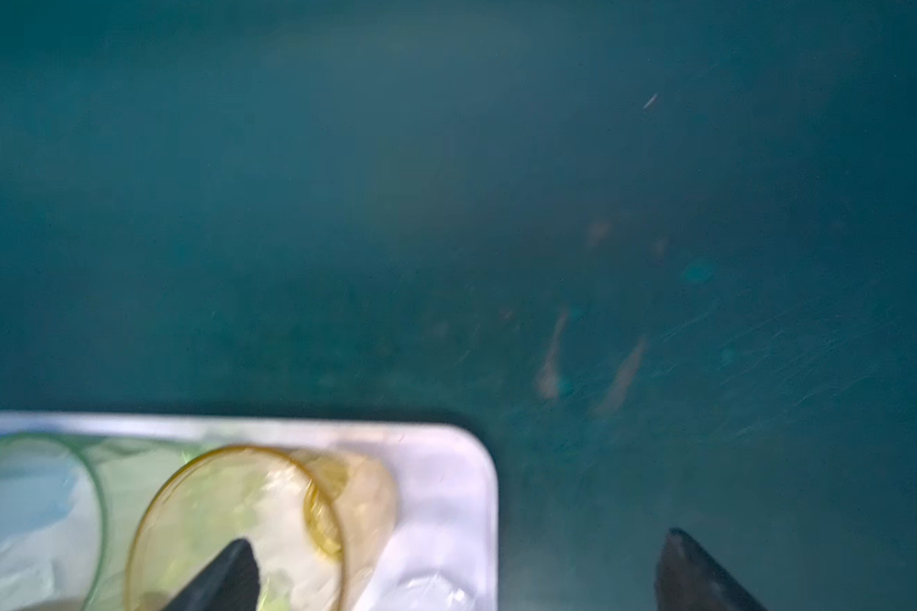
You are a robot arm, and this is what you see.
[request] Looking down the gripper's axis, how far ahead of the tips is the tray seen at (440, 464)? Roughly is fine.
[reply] about 16 cm
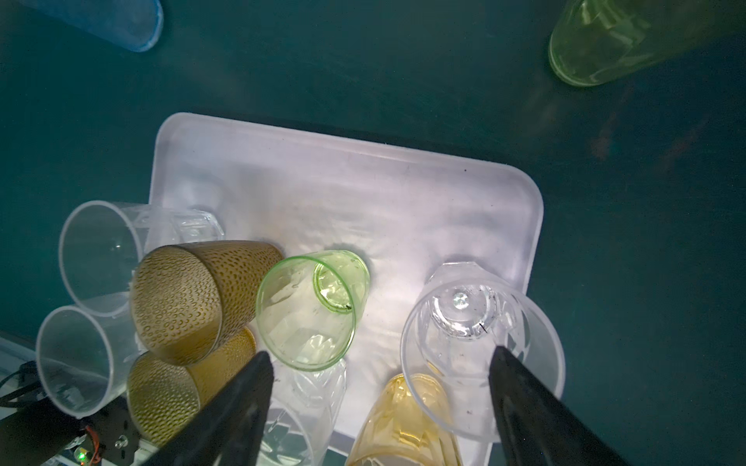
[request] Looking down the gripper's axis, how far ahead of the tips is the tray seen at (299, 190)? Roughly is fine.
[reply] about 18 cm
